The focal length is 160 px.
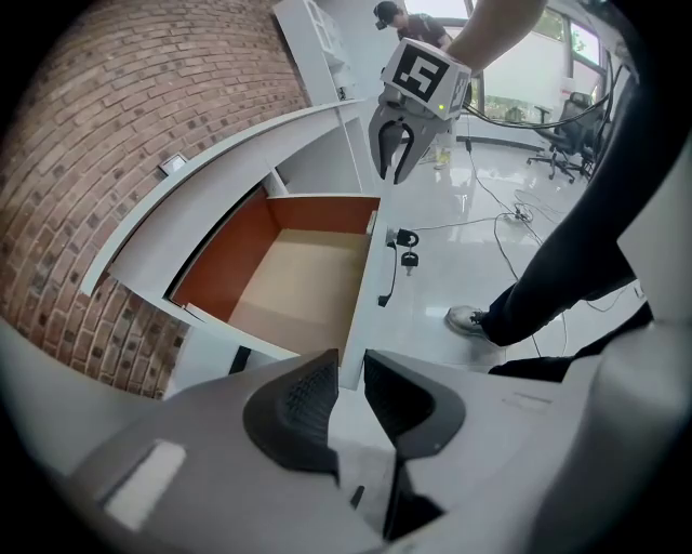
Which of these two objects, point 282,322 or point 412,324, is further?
point 412,324

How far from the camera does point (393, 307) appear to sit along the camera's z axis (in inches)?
27.67

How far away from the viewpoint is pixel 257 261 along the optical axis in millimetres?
338

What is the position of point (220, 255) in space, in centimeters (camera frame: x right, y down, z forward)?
(-23.3, -3.0, 24.8)

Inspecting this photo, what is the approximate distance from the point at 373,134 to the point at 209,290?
0.370 m

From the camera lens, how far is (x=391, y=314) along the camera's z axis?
688 mm

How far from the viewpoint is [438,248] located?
825 millimetres

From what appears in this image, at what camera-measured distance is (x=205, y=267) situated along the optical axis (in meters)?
0.222

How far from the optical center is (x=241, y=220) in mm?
282

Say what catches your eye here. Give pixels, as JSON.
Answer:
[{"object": "brick wall", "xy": [109, 130]}]

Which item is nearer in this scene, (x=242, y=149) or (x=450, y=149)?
(x=242, y=149)

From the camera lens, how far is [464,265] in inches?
28.83

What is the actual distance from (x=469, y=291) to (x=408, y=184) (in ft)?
3.375

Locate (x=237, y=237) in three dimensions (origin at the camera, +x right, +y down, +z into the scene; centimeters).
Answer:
(-22.0, -6.8, 28.0)

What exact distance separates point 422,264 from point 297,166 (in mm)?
826

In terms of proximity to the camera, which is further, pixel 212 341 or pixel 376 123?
pixel 212 341

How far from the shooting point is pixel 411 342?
608mm

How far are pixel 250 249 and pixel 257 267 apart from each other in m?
0.046
